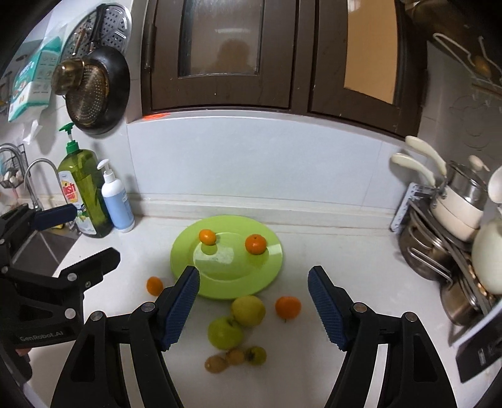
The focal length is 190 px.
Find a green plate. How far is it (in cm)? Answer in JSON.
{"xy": [270, 276], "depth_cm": 32.7}
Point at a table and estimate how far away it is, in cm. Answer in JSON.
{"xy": [345, 251], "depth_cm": 40.8}
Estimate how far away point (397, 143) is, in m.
0.360
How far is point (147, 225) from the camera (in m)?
0.442
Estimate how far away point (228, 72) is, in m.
0.349
